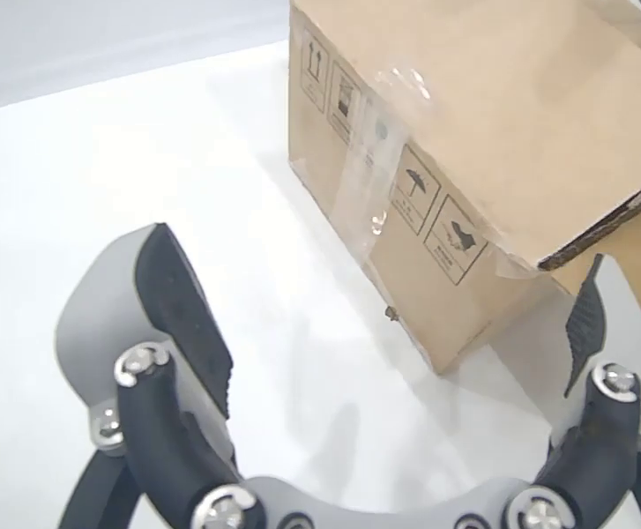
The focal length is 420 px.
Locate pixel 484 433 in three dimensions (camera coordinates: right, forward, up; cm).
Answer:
(11.6, 29.3, -12.1)

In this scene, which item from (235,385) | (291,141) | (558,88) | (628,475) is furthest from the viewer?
(291,141)

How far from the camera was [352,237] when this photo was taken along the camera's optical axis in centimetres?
33.4

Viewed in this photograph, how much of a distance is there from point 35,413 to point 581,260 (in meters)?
0.332

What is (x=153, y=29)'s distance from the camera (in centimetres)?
144.6

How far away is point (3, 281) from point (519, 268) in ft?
1.157

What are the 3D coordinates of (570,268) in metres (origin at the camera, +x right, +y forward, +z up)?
(0.112, 0.176, -0.002)

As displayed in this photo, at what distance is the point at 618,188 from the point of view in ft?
0.602

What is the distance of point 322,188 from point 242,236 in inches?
3.09

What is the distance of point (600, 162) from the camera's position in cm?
18.8

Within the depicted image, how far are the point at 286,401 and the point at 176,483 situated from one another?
0.779 ft

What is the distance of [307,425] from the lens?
11.57 inches

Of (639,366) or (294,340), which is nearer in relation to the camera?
(639,366)

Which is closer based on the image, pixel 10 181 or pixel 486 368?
pixel 486 368

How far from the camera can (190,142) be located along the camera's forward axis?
40.9 cm

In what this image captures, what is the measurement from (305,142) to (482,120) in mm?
163

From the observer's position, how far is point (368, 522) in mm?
65

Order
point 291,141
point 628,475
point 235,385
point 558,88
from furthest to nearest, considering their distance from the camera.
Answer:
point 291,141 → point 235,385 → point 558,88 → point 628,475

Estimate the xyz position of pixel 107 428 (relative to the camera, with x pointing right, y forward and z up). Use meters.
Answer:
(-0.040, 0.086, -0.031)

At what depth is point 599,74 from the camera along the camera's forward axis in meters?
0.199

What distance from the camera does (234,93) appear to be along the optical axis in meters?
0.446

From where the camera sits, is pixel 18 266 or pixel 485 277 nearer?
pixel 485 277

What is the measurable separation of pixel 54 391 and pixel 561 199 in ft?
1.074
